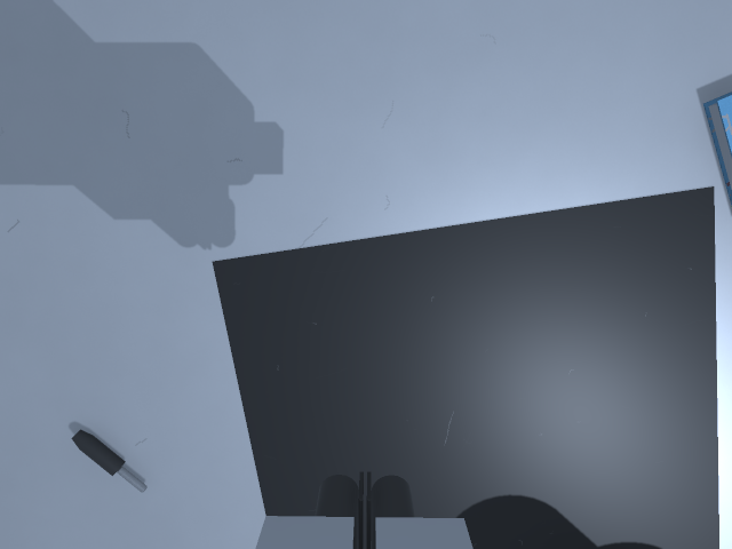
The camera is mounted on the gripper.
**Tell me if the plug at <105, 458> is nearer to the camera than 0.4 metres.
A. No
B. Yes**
B

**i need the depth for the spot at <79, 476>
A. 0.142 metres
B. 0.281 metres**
B

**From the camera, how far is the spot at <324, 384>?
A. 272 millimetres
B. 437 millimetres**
A

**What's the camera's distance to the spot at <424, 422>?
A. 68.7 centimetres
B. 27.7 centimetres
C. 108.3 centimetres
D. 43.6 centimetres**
B

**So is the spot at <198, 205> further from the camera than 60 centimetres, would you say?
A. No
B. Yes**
A

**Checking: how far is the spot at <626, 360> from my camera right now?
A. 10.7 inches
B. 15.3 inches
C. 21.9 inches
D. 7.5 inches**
A

